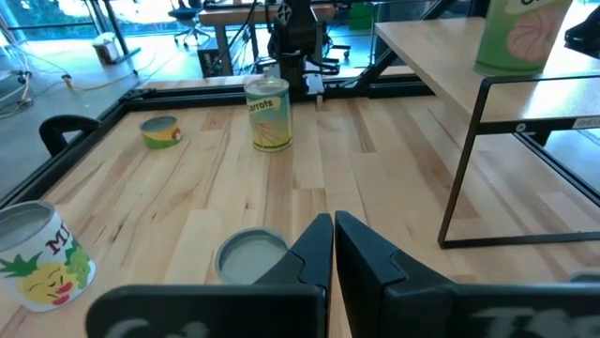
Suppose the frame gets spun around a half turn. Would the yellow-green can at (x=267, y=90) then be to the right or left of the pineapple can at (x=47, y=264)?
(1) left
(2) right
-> 1
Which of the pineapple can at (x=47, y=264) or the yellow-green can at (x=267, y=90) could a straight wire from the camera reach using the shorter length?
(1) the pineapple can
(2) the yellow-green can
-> 1
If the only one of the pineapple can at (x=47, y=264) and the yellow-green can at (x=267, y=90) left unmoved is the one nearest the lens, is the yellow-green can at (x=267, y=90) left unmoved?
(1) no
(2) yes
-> 1
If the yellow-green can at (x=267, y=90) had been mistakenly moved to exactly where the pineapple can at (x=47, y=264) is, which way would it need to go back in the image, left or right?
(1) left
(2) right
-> 2
